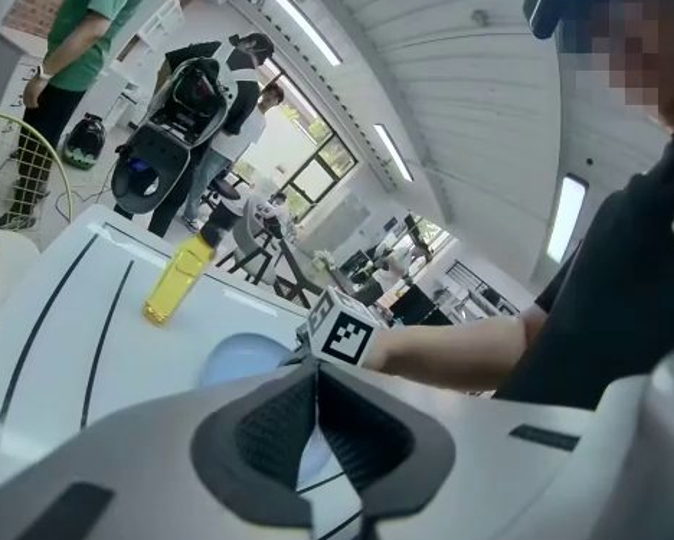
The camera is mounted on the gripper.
The estimated depth of the spot at (x=455, y=87) from the camera is 1.61 metres.
The camera sees the spot at (x=173, y=372) at a depth of 0.23 metres.
The spot at (x=365, y=133) sits 3.87 metres from the camera.
The Euclidean distance from the spot at (x=324, y=306) to the spot at (x=365, y=133) measures 4.56 metres.
The spot at (x=357, y=209) has a depth from the camera of 4.32 metres.
